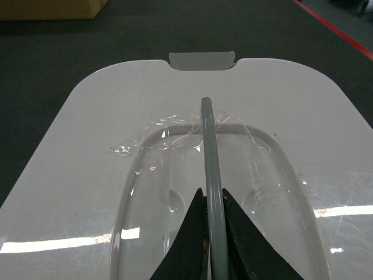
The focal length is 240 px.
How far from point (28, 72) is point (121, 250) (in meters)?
0.658

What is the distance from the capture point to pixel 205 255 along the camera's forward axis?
0.067m

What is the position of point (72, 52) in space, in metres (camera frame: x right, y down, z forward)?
(-0.340, -0.267, 0.676)

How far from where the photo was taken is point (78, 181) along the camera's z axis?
129mm

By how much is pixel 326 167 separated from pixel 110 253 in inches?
5.06

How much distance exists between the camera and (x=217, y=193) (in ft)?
0.267

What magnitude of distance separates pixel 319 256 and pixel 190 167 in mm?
83

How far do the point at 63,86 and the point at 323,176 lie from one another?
57.8 centimetres

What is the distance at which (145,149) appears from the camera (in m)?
0.150

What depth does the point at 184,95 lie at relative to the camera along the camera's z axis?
0.631 feet

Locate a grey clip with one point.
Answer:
(202, 61)

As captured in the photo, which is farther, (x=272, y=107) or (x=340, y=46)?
(x=340, y=46)

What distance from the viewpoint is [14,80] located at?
0.567 meters

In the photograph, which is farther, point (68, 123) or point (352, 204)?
point (68, 123)

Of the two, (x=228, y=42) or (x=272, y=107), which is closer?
(x=272, y=107)

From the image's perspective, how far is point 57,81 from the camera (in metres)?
0.561

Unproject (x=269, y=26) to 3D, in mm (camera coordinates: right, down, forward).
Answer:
(282, -421, 826)

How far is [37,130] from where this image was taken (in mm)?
432
